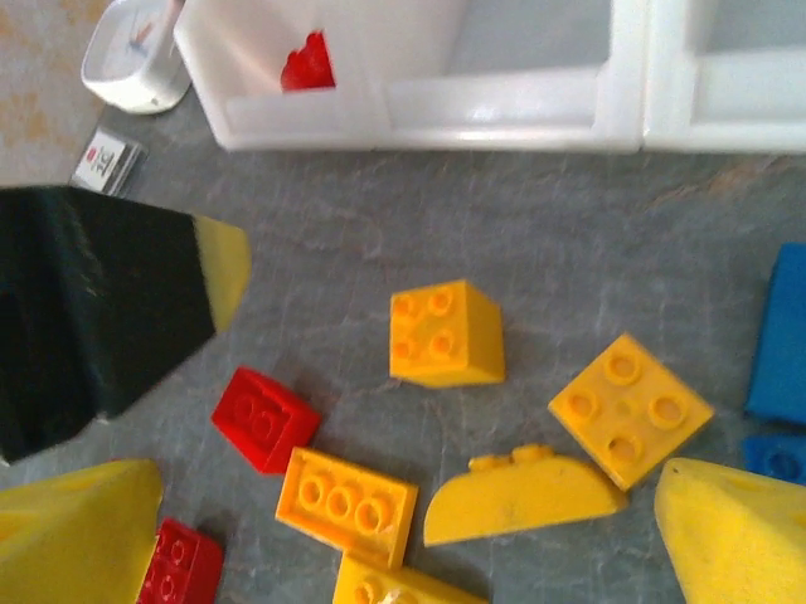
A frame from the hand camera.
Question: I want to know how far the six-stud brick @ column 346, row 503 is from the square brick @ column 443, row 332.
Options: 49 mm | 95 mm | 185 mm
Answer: 95 mm

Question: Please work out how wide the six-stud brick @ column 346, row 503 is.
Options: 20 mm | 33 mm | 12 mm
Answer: 33 mm

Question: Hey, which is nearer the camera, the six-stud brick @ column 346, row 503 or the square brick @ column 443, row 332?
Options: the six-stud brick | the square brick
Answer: the square brick

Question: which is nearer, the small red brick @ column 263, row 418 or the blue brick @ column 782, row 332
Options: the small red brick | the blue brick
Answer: the blue brick

